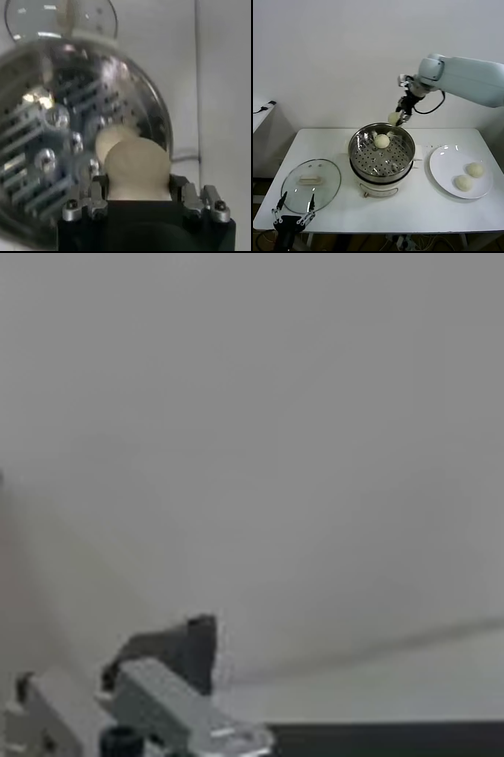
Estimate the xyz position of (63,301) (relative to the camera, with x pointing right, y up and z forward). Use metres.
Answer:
(-0.148, 0.162, 0.770)

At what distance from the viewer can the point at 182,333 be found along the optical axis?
2.496 ft

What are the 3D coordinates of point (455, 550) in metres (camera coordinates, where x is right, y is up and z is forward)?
(0.165, -0.036, 0.770)

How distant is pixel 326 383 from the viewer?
75.3cm

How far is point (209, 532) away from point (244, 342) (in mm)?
157

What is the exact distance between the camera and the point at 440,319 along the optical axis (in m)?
0.726

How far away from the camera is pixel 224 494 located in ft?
2.583

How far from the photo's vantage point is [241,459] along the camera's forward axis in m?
0.778

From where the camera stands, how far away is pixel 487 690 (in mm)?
672

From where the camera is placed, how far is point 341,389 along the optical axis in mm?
752

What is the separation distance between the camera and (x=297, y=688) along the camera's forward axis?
0.773 meters

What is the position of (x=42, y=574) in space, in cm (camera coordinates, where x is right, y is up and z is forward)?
(-16.9, -5.4, 82.7)

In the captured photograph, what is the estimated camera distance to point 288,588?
79.8 centimetres
